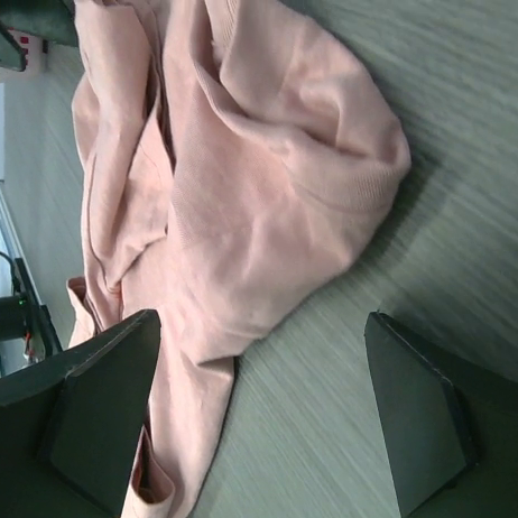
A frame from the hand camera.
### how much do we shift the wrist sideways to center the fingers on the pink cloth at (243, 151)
Left by 0.8 centimetres.

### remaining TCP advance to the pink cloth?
7.3 centimetres.

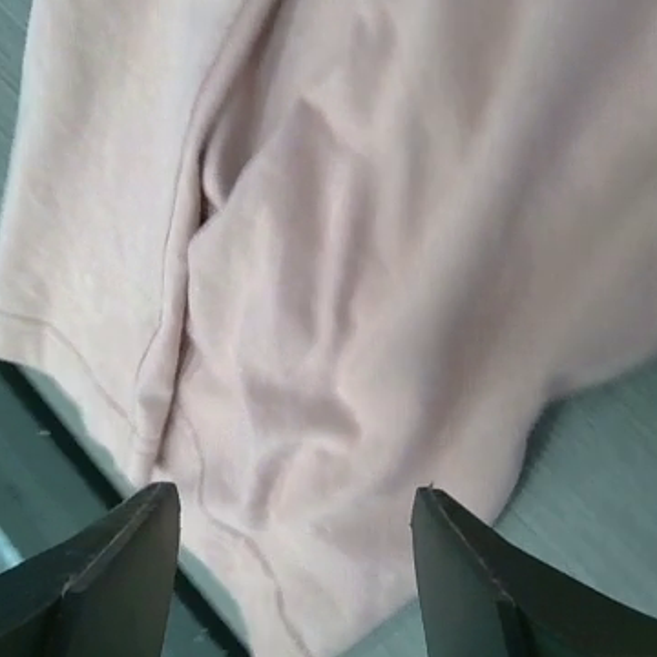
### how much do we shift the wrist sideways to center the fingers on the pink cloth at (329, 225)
Right by 0.9 centimetres.

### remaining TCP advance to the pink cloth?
7.6 centimetres.

